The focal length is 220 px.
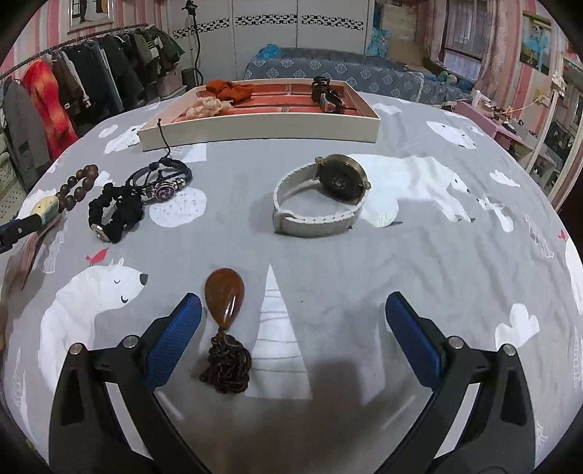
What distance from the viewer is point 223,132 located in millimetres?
258

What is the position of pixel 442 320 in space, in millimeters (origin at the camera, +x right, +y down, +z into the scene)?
(98, 57, 114)

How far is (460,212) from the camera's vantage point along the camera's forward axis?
179 millimetres

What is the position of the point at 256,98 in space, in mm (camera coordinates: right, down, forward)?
(-69, -265, 389)

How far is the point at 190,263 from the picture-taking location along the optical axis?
0.480 feet

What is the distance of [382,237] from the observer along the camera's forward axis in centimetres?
16.1

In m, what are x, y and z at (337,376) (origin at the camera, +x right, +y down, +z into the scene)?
(0.025, 0.075, 0.099)

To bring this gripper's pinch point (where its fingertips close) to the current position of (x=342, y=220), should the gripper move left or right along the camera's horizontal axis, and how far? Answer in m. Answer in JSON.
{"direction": "right", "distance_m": 0.034}

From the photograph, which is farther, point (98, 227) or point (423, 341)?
point (98, 227)

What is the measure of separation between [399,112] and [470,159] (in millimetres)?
166

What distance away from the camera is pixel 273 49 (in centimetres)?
215.4

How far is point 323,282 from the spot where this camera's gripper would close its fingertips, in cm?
2.2

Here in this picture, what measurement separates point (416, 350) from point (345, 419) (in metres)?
0.05

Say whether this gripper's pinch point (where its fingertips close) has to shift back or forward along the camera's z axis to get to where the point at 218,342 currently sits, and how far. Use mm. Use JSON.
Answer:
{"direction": "back", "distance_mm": 26}

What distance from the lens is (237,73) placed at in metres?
2.75

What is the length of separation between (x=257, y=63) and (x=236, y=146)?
4.514 feet

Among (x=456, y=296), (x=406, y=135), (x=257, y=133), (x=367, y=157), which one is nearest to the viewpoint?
(x=456, y=296)

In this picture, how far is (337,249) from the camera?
0.15 metres

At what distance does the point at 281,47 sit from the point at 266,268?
3479 millimetres

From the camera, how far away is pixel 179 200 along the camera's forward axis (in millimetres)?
192

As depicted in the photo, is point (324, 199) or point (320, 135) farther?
point (320, 135)

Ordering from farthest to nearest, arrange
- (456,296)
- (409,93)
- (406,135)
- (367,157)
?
(409,93) → (406,135) → (367,157) → (456,296)

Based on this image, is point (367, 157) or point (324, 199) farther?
point (367, 157)

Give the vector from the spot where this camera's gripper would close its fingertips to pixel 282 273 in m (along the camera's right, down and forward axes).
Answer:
(-0.006, -0.010, 0.013)

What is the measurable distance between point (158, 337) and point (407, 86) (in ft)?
6.13

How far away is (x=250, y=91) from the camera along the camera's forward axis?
1.196 ft

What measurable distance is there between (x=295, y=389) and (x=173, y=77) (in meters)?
3.19
